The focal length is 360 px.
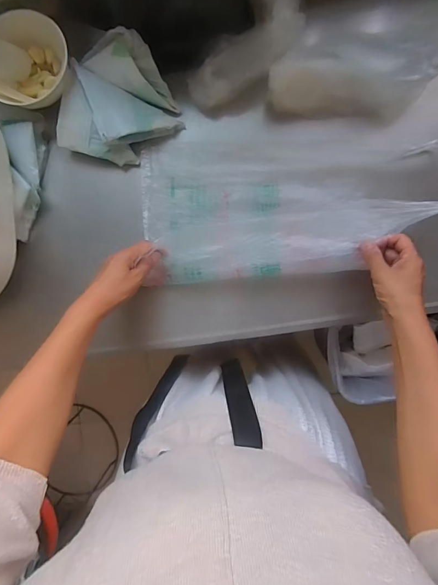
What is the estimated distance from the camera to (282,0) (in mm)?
455

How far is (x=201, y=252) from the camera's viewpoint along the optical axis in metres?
0.525

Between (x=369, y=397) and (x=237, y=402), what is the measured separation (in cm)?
31.6

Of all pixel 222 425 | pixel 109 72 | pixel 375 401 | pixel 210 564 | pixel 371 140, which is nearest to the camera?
pixel 210 564

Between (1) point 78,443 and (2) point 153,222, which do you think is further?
(1) point 78,443

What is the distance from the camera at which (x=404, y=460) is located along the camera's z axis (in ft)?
1.272

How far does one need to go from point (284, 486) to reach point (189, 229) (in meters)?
0.381

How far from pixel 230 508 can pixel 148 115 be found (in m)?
0.495

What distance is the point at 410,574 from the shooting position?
0.216 metres

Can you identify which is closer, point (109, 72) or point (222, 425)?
point (222, 425)

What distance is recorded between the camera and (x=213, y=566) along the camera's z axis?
8.15 inches

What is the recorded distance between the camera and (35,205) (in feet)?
1.784

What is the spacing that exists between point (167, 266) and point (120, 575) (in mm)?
385

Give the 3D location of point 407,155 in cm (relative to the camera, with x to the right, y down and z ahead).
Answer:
(28.0, -20.5, 53.1)

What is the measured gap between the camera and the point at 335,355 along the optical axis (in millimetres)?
643

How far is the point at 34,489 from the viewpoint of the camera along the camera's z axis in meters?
0.323

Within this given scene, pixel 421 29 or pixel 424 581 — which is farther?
pixel 421 29

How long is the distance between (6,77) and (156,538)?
62.6 centimetres

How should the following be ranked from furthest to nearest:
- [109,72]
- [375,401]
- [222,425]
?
[375,401]
[109,72]
[222,425]

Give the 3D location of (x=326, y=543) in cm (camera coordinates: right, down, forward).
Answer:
(6.1, 14.2, 22.0)

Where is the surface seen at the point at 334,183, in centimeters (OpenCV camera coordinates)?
(17.7, -16.9, 54.8)

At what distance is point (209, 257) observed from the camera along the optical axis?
0.524m

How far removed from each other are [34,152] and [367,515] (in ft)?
1.947
